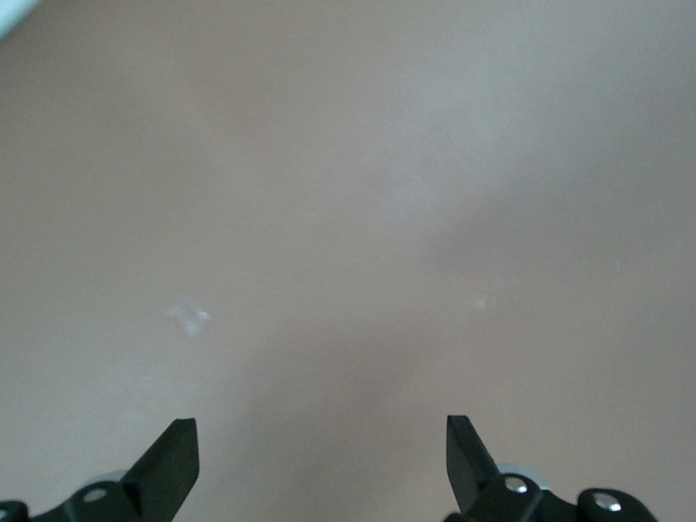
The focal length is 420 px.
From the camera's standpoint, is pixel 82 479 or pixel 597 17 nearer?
pixel 597 17

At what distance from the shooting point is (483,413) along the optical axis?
0.350 m

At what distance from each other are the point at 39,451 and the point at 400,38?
1.539 feet

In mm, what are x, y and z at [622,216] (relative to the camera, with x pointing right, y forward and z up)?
(222, 342, 40)

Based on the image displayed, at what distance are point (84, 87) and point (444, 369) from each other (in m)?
0.386

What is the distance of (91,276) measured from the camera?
0.359 metres

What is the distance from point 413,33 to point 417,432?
33.1 cm

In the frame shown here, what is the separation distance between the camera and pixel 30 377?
0.363 metres

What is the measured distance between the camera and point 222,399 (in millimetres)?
358

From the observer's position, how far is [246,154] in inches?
13.84

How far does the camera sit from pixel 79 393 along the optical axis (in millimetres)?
362

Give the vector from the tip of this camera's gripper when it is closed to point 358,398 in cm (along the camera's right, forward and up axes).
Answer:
(1.6, 18.9, -4.9)

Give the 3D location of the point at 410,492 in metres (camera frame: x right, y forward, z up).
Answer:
(0.050, 0.354, -0.192)

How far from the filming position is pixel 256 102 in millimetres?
350

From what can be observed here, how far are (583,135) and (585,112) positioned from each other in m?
0.019

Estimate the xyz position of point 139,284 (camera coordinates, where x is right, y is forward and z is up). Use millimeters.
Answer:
(-180, 358, -16)

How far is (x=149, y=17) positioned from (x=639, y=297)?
0.469 metres

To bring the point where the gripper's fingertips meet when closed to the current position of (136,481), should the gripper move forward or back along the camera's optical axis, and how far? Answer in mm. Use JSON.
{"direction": "back", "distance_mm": 50}

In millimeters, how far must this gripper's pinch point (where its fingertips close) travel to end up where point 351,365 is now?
190

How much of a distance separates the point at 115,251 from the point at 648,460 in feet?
1.574

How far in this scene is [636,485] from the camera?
1.138 ft

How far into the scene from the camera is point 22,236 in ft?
1.181

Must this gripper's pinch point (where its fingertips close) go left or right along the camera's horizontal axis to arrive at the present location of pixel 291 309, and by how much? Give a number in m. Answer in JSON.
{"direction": "left", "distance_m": 0.039}
